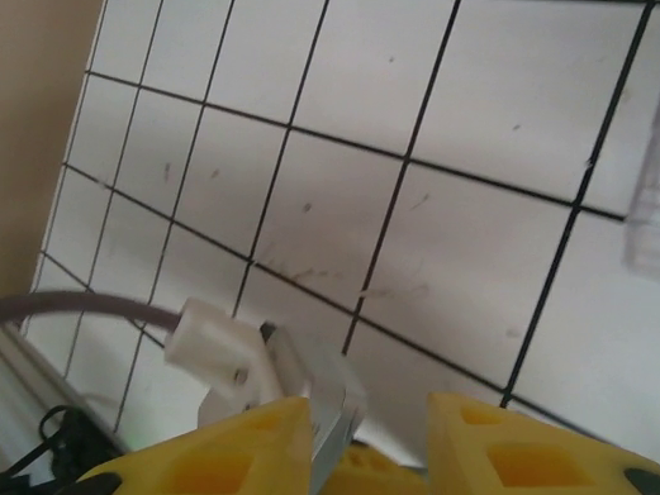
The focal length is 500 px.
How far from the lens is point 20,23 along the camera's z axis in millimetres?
531

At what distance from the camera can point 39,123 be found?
573 mm

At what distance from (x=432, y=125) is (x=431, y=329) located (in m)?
0.117

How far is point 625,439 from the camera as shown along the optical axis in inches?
8.58

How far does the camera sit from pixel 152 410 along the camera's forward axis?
42.7cm

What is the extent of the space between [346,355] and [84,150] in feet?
1.237

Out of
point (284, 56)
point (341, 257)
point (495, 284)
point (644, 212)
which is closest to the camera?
point (644, 212)

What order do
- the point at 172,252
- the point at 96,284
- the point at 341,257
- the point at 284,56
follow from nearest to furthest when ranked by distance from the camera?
the point at 341,257 → the point at 284,56 → the point at 172,252 → the point at 96,284

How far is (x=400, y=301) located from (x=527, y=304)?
0.239 feet

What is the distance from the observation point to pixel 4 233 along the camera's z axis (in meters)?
0.593

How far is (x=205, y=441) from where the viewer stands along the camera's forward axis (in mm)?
74

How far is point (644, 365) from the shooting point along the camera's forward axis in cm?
21.5

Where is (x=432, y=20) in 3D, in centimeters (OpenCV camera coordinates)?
(6.1, -13.4, 28.9)

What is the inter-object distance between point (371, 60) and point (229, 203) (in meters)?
0.151

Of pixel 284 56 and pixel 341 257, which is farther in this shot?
pixel 284 56

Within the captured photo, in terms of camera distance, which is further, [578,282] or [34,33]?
[34,33]

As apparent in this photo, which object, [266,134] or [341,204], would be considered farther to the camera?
[266,134]

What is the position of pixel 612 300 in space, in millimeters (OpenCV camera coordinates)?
(131, 25, 224)

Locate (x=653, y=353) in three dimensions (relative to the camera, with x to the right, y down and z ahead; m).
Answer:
(0.143, 0.047, 0.213)

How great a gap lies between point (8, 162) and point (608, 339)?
2.004ft

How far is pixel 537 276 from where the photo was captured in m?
0.245

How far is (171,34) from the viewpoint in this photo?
447 millimetres

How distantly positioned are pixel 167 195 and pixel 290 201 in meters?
0.140
